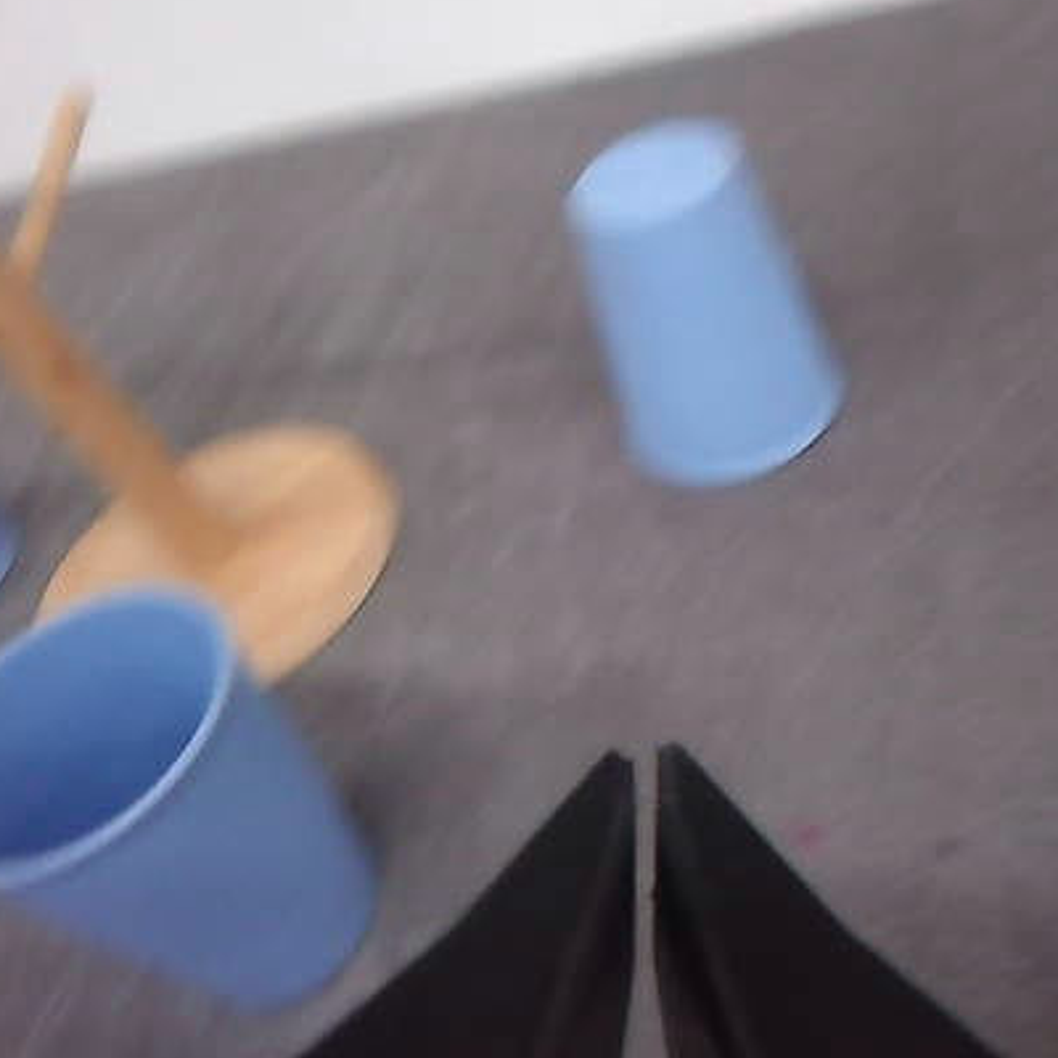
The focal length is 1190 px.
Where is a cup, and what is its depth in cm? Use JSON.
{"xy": [109, 784], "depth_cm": 33.7}
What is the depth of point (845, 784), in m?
0.338
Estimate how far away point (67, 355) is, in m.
0.403
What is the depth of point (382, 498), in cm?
48.0
